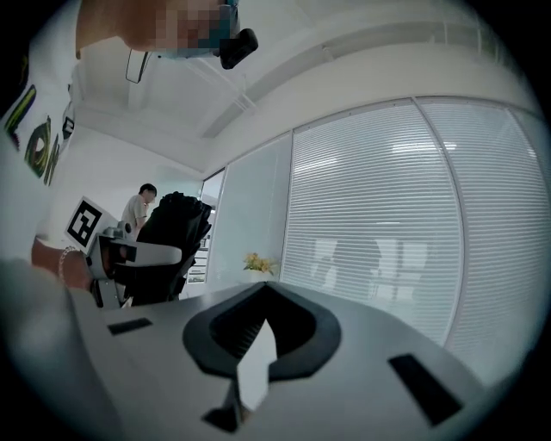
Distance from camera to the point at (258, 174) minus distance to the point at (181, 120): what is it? about -0.66 m
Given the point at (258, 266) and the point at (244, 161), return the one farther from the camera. the point at (244, 161)
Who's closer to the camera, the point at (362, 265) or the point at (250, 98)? the point at (362, 265)
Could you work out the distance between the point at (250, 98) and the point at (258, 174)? about 1.71 m
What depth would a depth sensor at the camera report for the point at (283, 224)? about 1.03 m
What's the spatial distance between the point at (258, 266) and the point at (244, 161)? about 1.40 m
